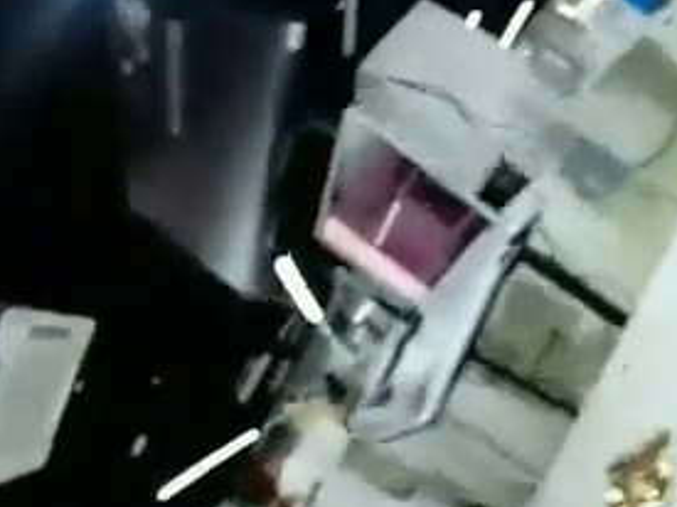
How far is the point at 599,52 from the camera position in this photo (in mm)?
2879

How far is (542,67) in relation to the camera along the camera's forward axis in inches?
148.55

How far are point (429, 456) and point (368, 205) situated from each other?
1.244 metres

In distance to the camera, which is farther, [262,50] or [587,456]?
[262,50]

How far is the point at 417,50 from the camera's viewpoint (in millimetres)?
4061

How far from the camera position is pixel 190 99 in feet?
2.205

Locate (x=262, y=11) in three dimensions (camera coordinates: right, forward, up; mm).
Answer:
(-98, 496, 248)

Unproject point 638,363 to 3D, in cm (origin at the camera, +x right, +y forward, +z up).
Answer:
(25.0, 37.7, -8.7)

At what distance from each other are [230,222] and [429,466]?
1.247m

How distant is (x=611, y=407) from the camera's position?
0.378 metres

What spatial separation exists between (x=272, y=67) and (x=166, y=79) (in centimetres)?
21.4

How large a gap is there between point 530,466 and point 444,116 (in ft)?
9.825

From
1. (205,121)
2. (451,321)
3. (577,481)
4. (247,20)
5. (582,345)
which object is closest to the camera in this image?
(577,481)

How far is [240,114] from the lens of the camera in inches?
25.05

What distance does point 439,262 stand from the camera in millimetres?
738

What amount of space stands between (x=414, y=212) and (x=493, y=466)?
1322mm

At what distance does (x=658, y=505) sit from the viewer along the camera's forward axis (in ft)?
0.790

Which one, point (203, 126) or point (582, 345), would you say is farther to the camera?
point (582, 345)

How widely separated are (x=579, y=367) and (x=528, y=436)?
0.535 metres

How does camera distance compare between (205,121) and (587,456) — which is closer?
(587,456)

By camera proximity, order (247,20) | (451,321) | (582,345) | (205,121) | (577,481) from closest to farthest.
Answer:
1. (577,481)
2. (247,20)
3. (451,321)
4. (205,121)
5. (582,345)

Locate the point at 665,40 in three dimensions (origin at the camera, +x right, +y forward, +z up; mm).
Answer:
(1575, 2264, 1270)

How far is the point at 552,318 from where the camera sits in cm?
201.6
